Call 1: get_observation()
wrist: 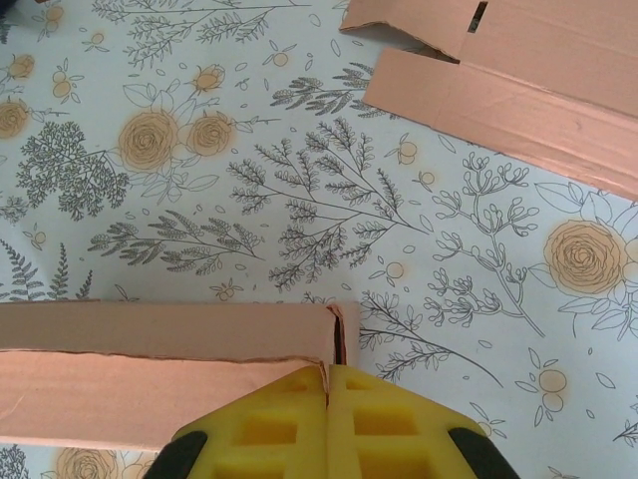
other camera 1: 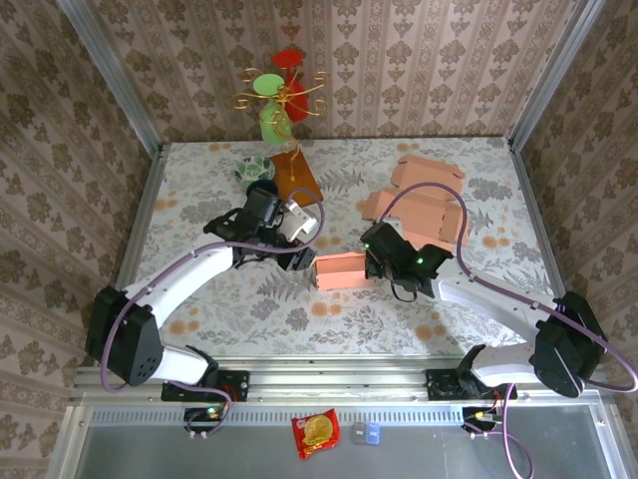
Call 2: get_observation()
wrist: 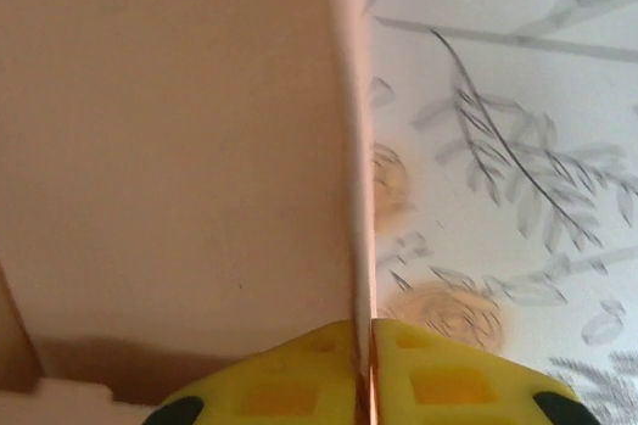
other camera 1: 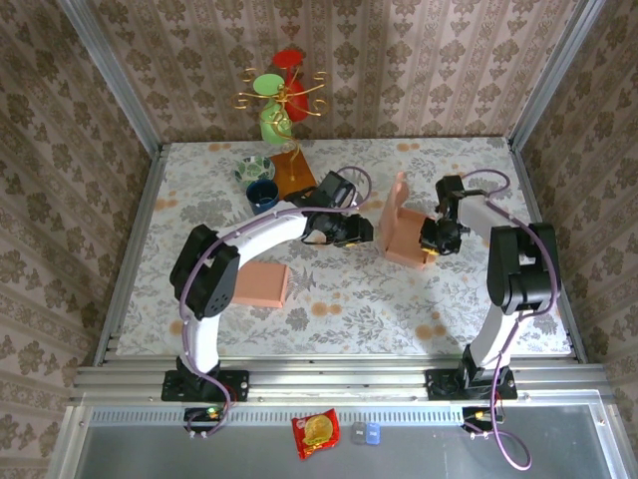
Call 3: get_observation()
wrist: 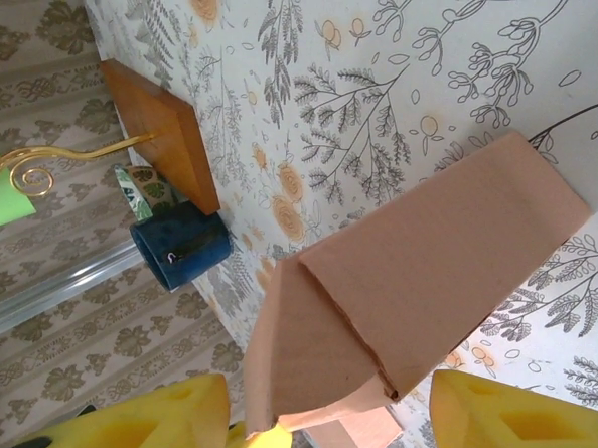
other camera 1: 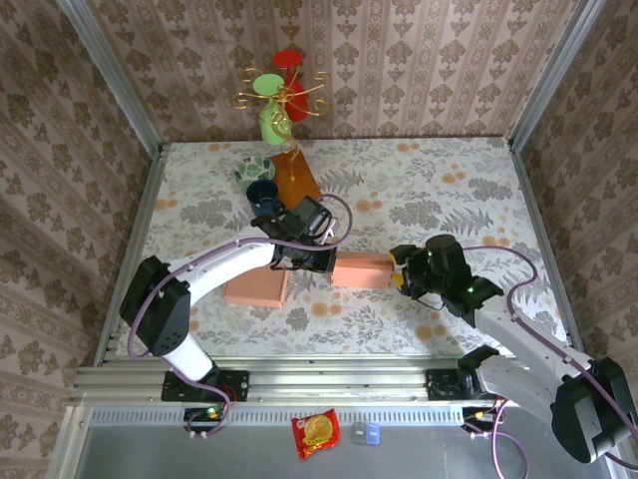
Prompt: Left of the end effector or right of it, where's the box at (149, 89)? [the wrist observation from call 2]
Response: left

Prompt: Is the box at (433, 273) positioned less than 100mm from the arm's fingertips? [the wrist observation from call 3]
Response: Yes

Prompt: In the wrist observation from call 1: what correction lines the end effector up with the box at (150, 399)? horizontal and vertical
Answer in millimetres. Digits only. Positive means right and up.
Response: [-47, -12]

